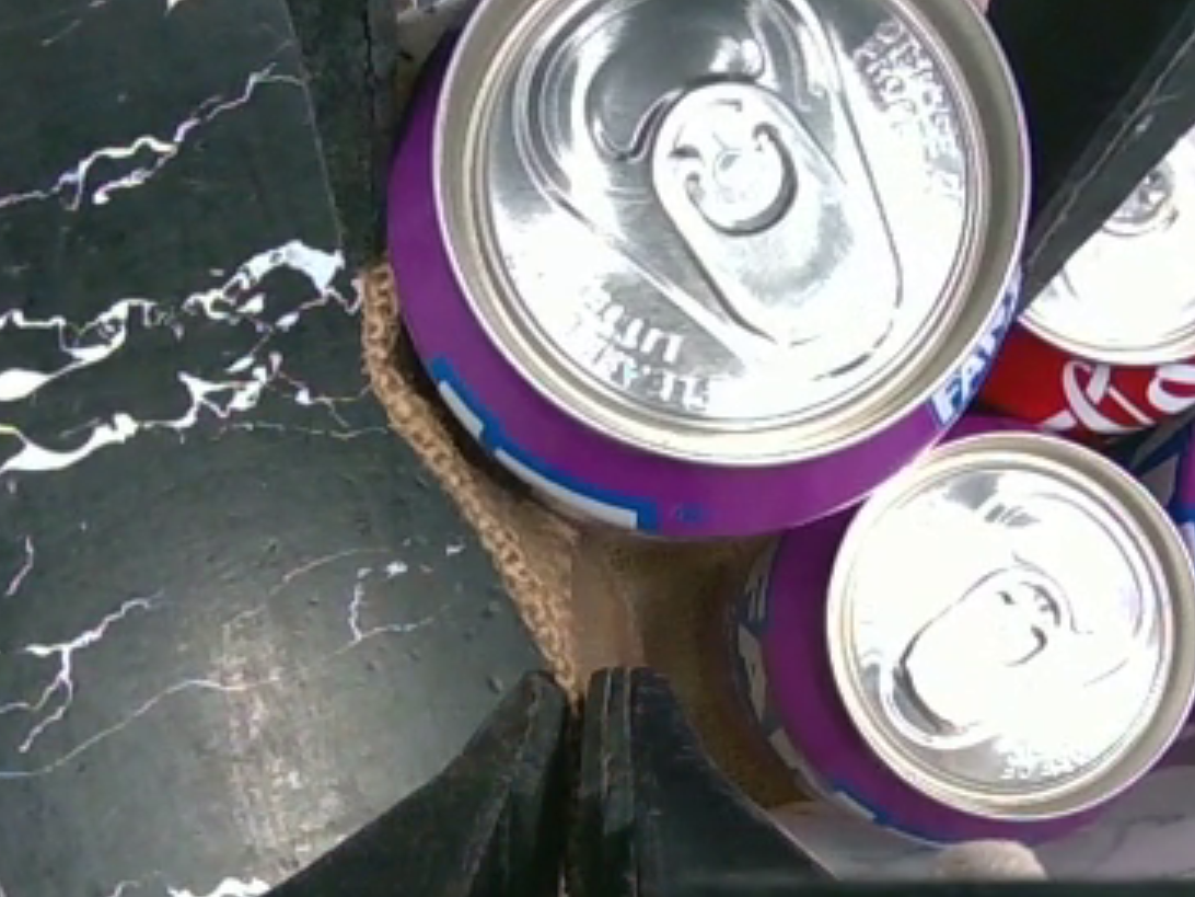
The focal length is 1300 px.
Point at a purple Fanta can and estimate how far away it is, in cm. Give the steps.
Pixel: (710, 182)
Edges: (467, 33), (973, 392)
Span in the image = √((973 - 467)² + (392 - 33)²) = 620 px
Real span ≈ 5.8 cm
Distance from the camera = focal length × real span / span in the image = 1300 × 5.8 / 620 = 12.2 cm
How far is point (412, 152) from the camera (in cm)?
12.0
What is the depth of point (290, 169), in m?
0.30
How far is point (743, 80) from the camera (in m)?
0.12
